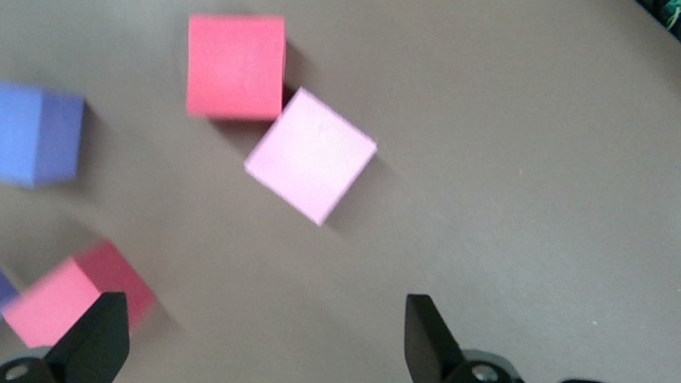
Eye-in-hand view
(1) Which edge of the image, left or right, is the light blue block located at <15, 134> closer to than the gripper is?
Solution: left
(2) Swiping on a touchscreen showing this image from the pink block located at <311, 155> straight over to the light blue block located at <15, 134>, would the swipe go left or right?
Solution: left
(3) If each object's y is its pixel distance from the top edge of the image, which is farther from zero, the light blue block located at <15, 134> or the pink cube located at <44, 313>?
Solution: the pink cube
(4) If a box is put right beside the pink cube located at <44, 313> on its left-hand side in the picture, is it horizontally closer to the pink block located at <311, 155> than the pink cube located at <44, 313> is?
Solution: no
